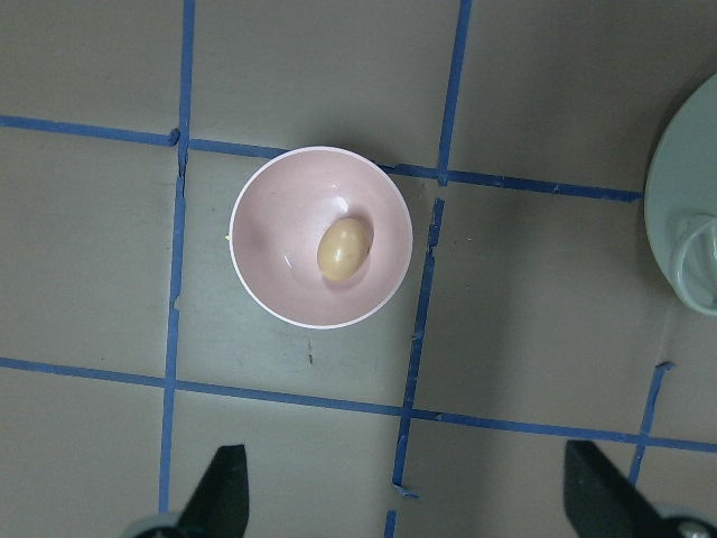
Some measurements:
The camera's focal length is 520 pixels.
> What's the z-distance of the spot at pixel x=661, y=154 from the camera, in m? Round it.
0.44 m.
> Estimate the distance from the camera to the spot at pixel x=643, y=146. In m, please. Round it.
0.47 m.
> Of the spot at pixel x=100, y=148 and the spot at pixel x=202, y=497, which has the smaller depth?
The spot at pixel x=202, y=497.
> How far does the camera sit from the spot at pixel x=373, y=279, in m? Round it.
0.47 m.
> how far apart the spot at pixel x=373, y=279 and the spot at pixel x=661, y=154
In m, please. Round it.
0.27 m.
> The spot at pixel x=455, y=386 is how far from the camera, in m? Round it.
0.51 m.
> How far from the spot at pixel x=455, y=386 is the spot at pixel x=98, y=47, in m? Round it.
0.46 m.
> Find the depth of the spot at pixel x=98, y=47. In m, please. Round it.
0.46 m.
